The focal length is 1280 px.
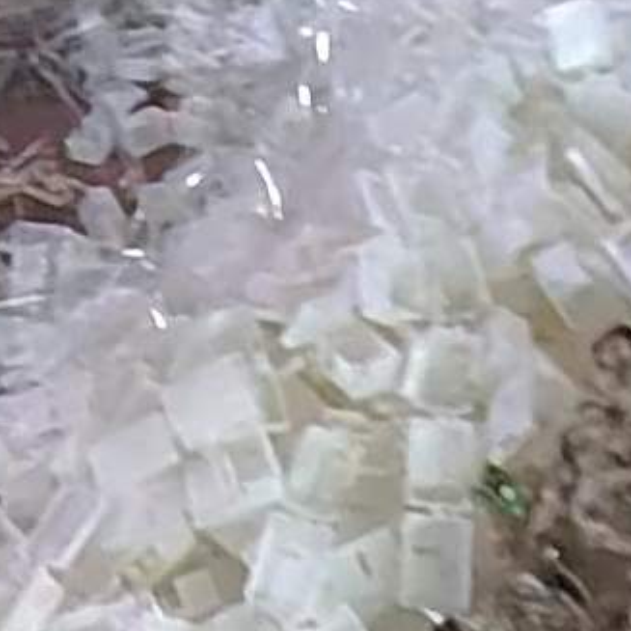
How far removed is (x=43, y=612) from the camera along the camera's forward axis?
372 millimetres

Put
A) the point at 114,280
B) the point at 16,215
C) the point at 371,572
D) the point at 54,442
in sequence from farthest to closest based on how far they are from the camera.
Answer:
the point at 16,215, the point at 114,280, the point at 54,442, the point at 371,572

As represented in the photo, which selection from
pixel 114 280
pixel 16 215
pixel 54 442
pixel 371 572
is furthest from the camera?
pixel 16 215

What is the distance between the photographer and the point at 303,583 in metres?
0.370

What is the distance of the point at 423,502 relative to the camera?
0.384m

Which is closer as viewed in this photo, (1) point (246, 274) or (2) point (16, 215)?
(1) point (246, 274)

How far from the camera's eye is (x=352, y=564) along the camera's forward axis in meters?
0.384

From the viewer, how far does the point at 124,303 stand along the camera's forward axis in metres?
0.467

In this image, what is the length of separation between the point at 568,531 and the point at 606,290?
7.7cm

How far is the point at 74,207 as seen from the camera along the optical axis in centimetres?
54.9

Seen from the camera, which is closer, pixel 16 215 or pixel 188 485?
pixel 188 485

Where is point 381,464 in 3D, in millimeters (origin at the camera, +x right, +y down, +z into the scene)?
(20, 46, 401)

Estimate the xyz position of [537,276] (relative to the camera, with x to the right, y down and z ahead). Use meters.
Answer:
(0.069, -0.012, 0.411)

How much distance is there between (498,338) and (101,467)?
0.130 m

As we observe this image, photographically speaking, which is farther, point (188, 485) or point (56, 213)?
point (56, 213)

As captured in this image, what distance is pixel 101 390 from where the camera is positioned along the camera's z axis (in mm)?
426

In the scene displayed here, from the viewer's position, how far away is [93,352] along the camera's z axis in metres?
0.449

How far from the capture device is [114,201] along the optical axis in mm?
576

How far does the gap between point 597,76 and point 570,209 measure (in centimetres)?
7.7

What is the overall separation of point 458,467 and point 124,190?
0.839 feet

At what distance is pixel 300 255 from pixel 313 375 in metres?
0.046

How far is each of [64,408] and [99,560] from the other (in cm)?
6.2

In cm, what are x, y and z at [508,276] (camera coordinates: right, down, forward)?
(6.1, -1.2, 41.4)
